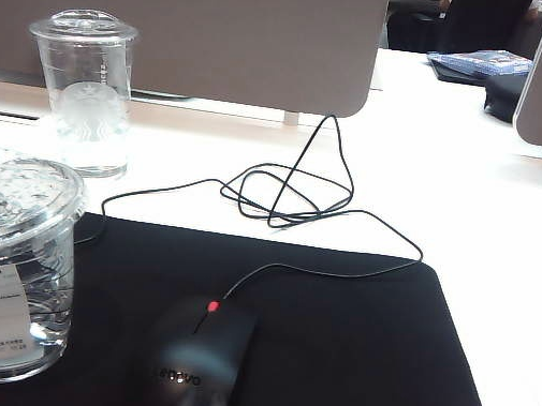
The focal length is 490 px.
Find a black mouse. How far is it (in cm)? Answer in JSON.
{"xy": [194, 347], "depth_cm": 27.0}
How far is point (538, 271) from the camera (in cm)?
42.6
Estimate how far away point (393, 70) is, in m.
1.10
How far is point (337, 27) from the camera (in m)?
0.63
